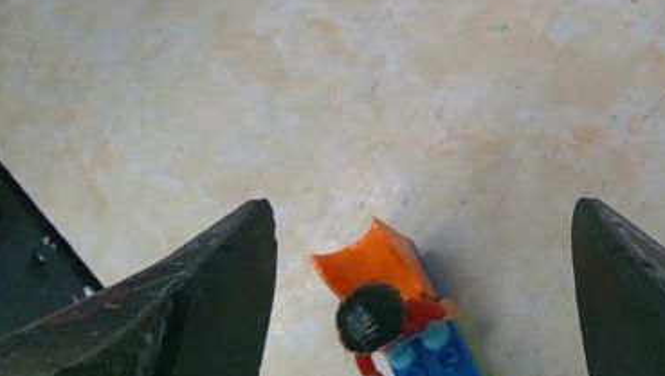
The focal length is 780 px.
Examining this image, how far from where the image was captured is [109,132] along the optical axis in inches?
18.18

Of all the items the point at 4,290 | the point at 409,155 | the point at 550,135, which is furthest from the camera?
the point at 4,290

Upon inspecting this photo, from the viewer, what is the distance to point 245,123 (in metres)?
0.424

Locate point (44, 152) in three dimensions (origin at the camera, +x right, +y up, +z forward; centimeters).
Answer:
(-16.4, 2.3, 47.8)

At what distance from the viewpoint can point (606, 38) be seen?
0.351 metres

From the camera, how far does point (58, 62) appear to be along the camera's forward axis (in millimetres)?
495

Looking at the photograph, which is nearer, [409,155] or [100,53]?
[409,155]

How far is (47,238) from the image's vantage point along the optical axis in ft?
1.498

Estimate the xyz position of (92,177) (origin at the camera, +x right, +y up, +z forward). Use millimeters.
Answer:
(-131, 8, 458)

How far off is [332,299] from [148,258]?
0.108 m

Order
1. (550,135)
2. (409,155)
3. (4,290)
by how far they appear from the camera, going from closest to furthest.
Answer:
1. (550,135)
2. (409,155)
3. (4,290)

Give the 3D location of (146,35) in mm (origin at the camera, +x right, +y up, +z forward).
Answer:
(-107, 91, 471)

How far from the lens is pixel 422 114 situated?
0.382m

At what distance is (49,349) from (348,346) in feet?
0.673

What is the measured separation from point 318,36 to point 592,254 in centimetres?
31.2

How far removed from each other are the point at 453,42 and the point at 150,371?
1.054 ft

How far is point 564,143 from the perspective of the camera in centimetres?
34.7

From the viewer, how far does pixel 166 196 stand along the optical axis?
43.2 centimetres

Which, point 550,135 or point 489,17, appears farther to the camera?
point 489,17

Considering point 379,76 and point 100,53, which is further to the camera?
point 100,53

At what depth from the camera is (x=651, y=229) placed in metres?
0.321

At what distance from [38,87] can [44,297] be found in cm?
13.1

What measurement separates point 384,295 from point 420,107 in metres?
0.130
